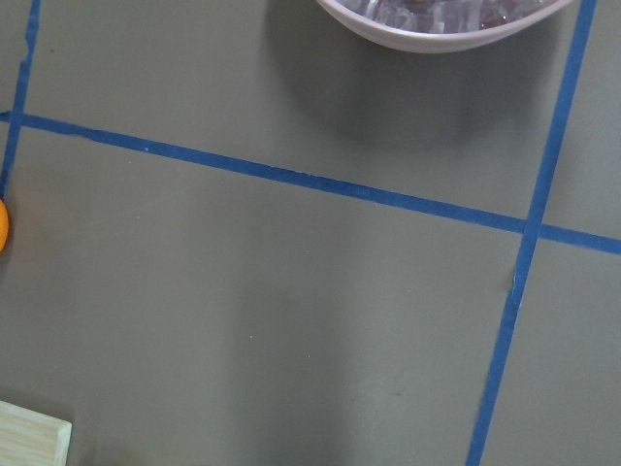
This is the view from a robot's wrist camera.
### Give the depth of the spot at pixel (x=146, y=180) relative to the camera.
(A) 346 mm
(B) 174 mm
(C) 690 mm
(A)

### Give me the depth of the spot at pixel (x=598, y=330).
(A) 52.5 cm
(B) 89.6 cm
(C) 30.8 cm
(C)

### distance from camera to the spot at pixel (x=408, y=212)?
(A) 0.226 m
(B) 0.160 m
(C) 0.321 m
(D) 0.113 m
(C)

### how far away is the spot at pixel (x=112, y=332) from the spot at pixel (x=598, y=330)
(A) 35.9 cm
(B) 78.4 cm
(A)

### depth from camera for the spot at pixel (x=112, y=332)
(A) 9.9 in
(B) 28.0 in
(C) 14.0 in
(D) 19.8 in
(C)

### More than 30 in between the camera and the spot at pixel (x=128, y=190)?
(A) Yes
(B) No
(B)

